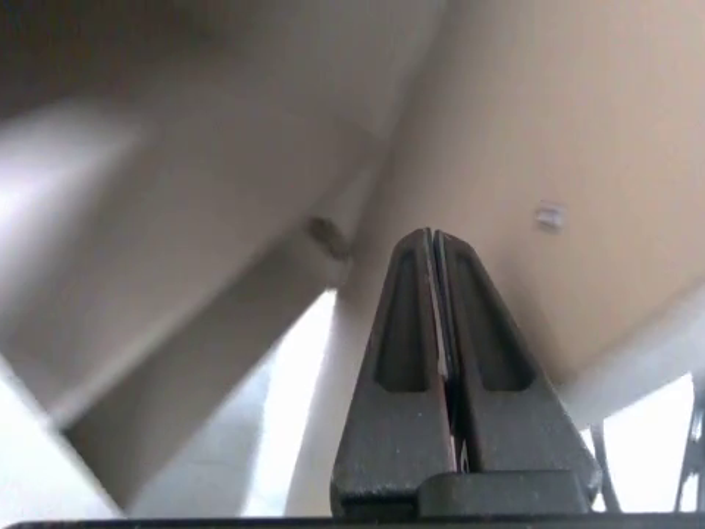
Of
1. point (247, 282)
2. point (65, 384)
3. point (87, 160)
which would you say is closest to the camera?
point (65, 384)

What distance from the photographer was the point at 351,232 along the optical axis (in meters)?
0.630

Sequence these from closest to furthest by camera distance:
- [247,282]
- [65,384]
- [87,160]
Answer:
[65,384] < [87,160] < [247,282]

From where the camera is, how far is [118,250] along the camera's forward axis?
14.92 inches

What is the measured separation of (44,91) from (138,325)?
0.266 meters

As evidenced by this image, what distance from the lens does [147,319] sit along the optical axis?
1.150ft

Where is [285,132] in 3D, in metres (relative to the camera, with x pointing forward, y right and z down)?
(0.509, -0.068, -0.137)

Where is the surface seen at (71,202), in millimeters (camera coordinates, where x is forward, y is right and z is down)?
(395, -218, -49)

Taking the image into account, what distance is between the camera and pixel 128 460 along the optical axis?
53.8cm

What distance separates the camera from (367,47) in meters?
0.470

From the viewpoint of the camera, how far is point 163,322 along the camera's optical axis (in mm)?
352

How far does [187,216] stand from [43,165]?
0.391ft

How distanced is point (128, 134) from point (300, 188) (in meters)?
0.159

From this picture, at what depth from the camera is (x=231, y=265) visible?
0.395 m

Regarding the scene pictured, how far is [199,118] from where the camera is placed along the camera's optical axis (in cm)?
49.0

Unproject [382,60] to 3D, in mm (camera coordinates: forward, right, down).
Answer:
(469, 30, -199)

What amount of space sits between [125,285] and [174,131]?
177mm

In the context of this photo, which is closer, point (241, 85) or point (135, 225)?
point (135, 225)

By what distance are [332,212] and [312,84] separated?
161 mm

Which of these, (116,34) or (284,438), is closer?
(116,34)

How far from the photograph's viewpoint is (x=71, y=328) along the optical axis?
33.5cm

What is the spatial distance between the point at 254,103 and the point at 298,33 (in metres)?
0.086

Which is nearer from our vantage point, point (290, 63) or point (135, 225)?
point (135, 225)
